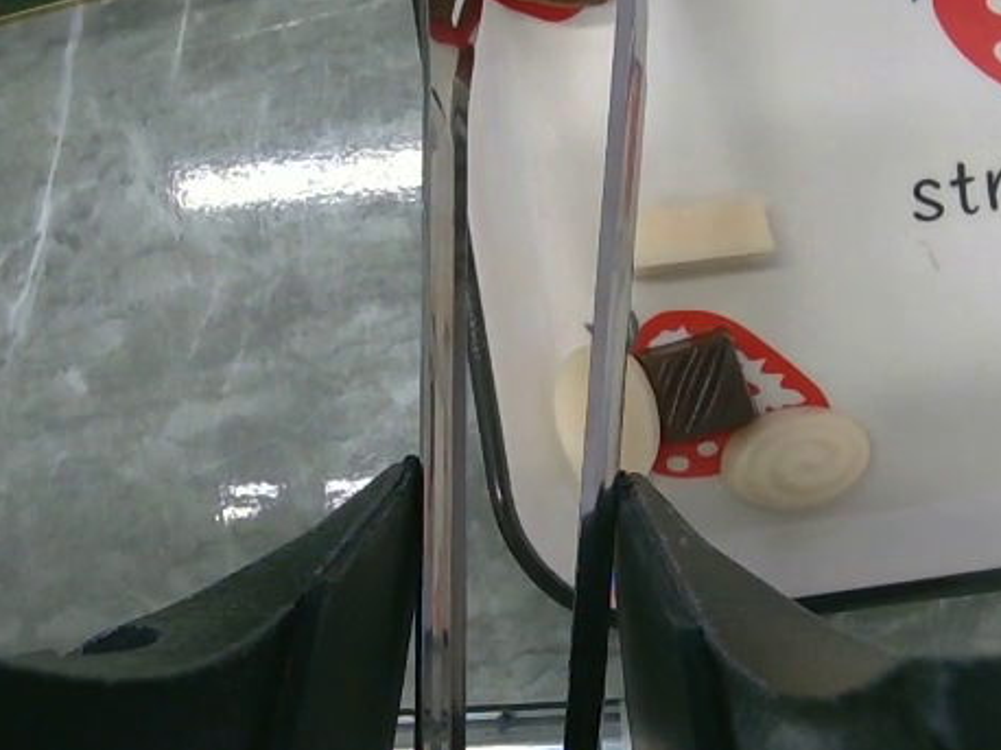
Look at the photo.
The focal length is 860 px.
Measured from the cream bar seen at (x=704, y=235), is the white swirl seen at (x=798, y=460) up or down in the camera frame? Down
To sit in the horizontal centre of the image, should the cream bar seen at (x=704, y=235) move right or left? Left
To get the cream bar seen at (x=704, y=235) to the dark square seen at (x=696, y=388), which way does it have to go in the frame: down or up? Down
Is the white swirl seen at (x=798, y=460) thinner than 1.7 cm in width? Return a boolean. False
